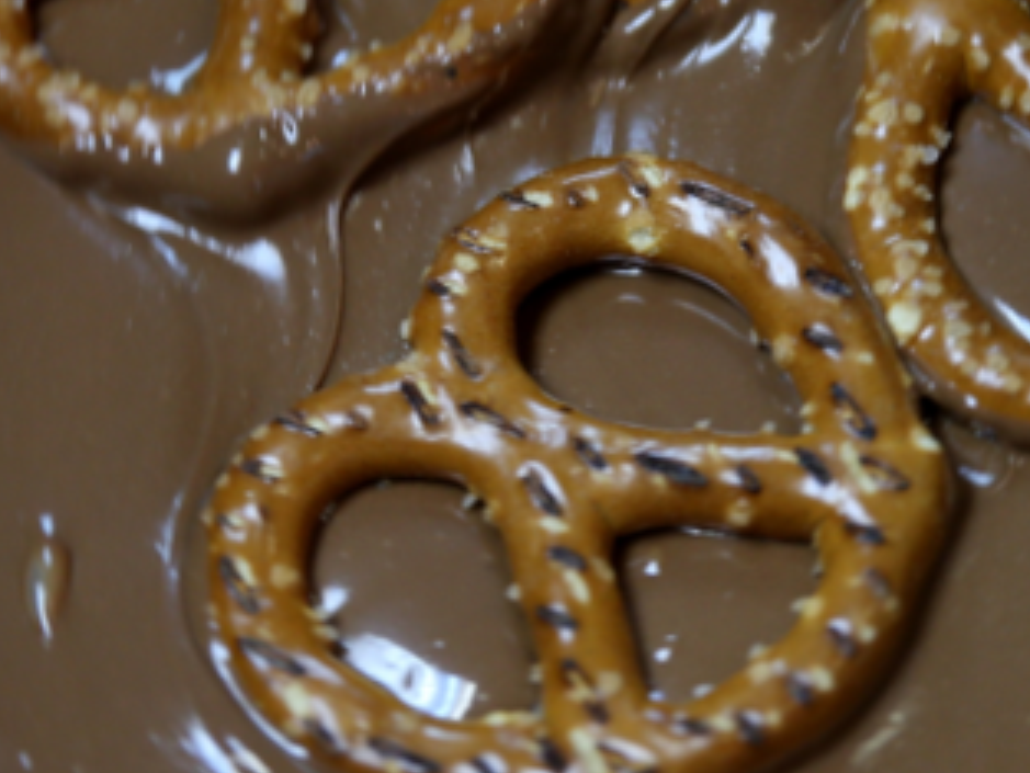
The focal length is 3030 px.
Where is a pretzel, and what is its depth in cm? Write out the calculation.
Location: (590, 511)
Endpoints: (235, 689), (900, 366)
Span in pixels = √((900 - 235)² + (689 - 366)²) = 739 px
True span ≈ 4.7 cm
Distance from the camera = focal length · true span / span in pixels = 3030 · 4.7 / 739 = 19.3 cm
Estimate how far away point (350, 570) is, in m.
0.20
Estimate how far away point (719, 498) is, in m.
0.19
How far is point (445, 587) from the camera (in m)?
0.20
